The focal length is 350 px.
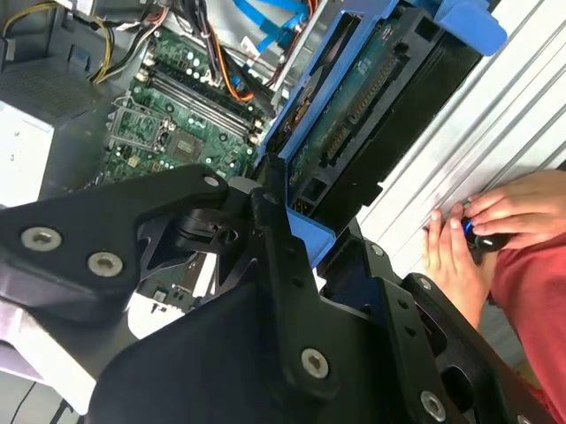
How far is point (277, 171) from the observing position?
0.143 metres

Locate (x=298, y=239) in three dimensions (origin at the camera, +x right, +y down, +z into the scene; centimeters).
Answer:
(0.5, 0.9, 10.0)

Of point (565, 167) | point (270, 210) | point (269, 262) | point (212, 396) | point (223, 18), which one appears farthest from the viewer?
point (565, 167)

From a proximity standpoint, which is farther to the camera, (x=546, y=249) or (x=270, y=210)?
(x=546, y=249)

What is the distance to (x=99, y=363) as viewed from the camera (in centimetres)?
6.3

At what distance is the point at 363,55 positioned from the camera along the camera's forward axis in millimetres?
130

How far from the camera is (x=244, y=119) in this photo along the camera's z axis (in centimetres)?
43.4

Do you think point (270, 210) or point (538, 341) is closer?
point (270, 210)

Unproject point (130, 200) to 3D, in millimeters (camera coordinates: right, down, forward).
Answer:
(-38, -2, 87)

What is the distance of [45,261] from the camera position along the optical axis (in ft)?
0.207

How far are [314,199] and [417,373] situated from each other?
2.87 inches

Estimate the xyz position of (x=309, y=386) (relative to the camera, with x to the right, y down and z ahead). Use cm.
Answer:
(0.5, 3.1, 6.1)

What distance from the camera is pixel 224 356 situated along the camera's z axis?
0.068 meters

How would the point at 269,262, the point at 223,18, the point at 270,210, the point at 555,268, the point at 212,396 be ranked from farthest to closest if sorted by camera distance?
the point at 555,268, the point at 223,18, the point at 270,210, the point at 269,262, the point at 212,396

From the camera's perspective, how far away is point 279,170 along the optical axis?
0.146 meters

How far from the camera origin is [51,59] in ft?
1.346

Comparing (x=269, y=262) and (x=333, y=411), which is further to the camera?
(x=269, y=262)

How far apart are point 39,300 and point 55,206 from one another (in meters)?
0.021

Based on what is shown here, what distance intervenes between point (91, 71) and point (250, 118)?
20.7 centimetres

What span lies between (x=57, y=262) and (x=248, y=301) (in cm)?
4.0

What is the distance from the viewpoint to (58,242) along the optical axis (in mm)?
68

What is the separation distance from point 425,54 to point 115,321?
0.358ft

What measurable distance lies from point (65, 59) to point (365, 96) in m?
0.452
